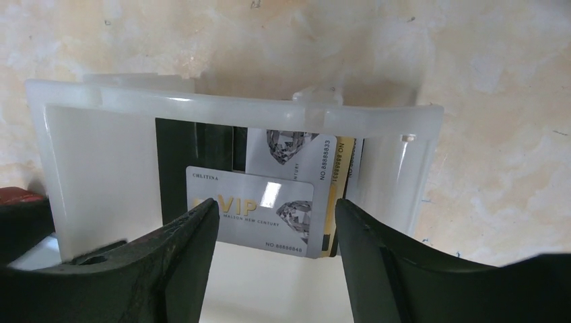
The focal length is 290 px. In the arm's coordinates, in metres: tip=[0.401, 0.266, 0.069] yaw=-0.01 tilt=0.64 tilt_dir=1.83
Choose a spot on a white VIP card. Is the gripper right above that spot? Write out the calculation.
White VIP card: pixel (264, 203)
Where the gripper would land: (289, 182)
Gap right in the picture ≈ -0.017 m
Gap up in the picture ≈ -0.016 m
Picture right, in the arm's axes = (cos(yaw), sin(yaw)) = (cos(-0.01), sin(-0.01)) = (1.000, -0.010)
Picture up, in the arm's axes = (-sin(yaw), cos(yaw)) = (0.010, 1.000)
Move = gap right × picture right + gap up × picture up = -0.017 × (1.000, -0.010) + (-0.016) × (0.010, 1.000) = (-0.017, -0.016) m
New position = tip + move = (0.401, 0.266) + (-0.017, -0.016) = (0.384, 0.250) m
Distance to move = √((-0.017)² + (-0.016)²) = 0.023 m
Lined up (within 0.02 m)? 0.023 ≥ 0.02, so no
